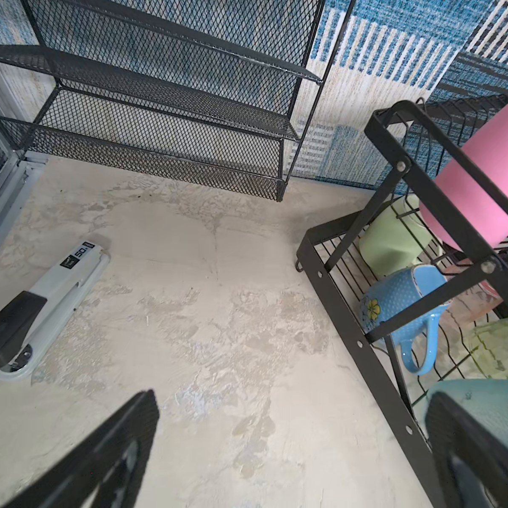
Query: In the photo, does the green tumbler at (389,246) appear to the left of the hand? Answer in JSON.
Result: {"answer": false}
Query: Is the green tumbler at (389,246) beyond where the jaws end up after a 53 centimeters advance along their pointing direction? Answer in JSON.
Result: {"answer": false}
